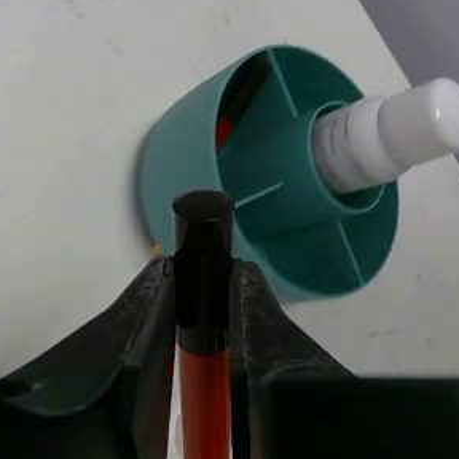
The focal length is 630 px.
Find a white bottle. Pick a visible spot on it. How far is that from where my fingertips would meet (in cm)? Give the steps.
Where the fingertips would meet: at (204, 274), depth ~ 14.9 cm
White bottle: at (372, 141), depth ~ 30.1 cm
Forward = object depth - fingertip depth = 30.1 - 14.9 = 15.2 cm
Right of the fingertips ~ 7.5 cm
Down from the fingertips ~ -4.7 cm
Straight-line distance = sqrt(forward**2 + right**2 + down**2) = sqrt(15.2**2 + 7.5**2 + (-4.7)**2) = 17.6 cm
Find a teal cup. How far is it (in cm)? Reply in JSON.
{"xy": [319, 244], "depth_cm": 37.4}
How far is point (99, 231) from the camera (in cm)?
37.0
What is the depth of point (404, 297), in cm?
53.3
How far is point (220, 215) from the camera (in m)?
0.13
